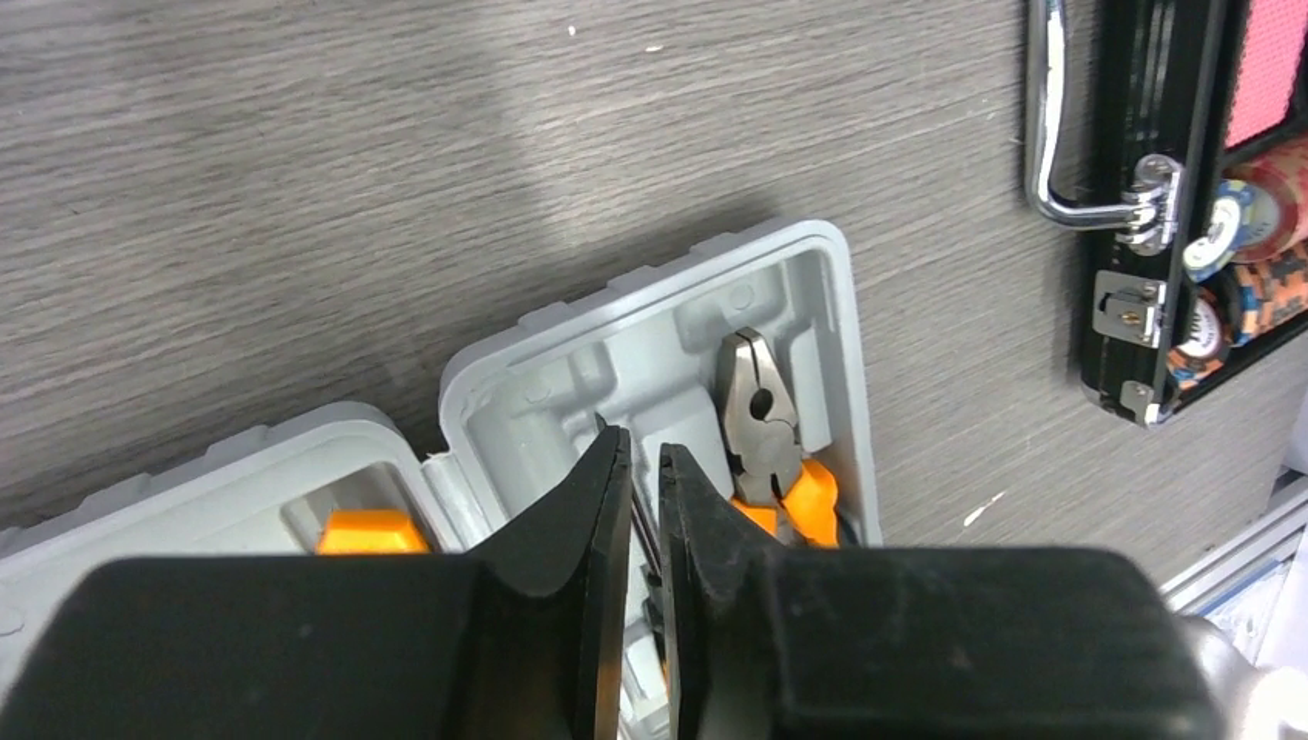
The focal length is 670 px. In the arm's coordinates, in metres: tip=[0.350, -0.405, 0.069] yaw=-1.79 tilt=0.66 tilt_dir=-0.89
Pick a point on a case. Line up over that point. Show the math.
Case: pixel (611, 355)
Spot straight below the gripper: (576, 388)
Error right in the picture ≈ 0.012 m
Error up in the picture ≈ 0.008 m
Picture right, in the arm's axes = (cos(yaw), sin(yaw)) = (cos(-1.79), sin(-1.79)) = (-0.217, -0.976)
Picture up, in the arm's axes = (-sin(yaw), cos(yaw)) = (0.976, -0.217)
Move = error right · picture right + error up · picture up = 0.012 · (-0.217, -0.976) + 0.008 · (0.976, -0.217) = (0.005, -0.013) m
New position = tip + move = (0.350, -0.405) + (0.005, -0.013) = (0.355, -0.418) m
Distance to move = √(0.005² + (-0.013)²) = 0.014 m
Already lined up (within 0.02 m)? 0.014 < 0.02, so yes
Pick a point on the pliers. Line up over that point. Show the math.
Pliers: pixel (787, 492)
Spot straight below the gripper: (576, 388)
Error right in the picture ≈ 0.067 m
Error up in the picture ≈ -0.044 m
Picture right, in the arm's axes = (cos(yaw), sin(yaw)) = (cos(-1.79), sin(-1.79)) = (-0.217, -0.976)
Picture up, in the arm's axes = (-sin(yaw), cos(yaw)) = (0.976, -0.217)
Move = error right · picture right + error up · picture up = 0.067 · (-0.217, -0.976) + (-0.044) · (0.976, -0.217) = (-0.057, -0.056) m
New position = tip + move = (0.350, -0.405) + (-0.057, -0.056) = (0.293, -0.461) m
Distance to move = √((-0.057)² + (-0.056)²) = 0.080 m
Already lined up (within 0.02 m)? 0.080 ≥ 0.02, so no
